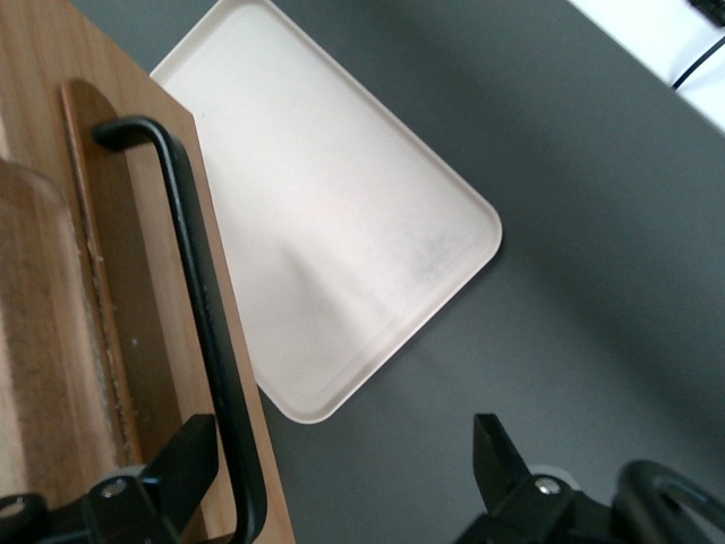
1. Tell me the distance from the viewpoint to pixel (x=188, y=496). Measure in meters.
0.120 m or so.
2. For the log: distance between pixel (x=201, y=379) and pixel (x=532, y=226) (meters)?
Estimated: 0.321 m.
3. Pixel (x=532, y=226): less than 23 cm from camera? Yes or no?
No
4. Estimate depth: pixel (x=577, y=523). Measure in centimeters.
Maybe 9.1 cm.
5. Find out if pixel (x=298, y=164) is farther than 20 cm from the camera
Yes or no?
Yes
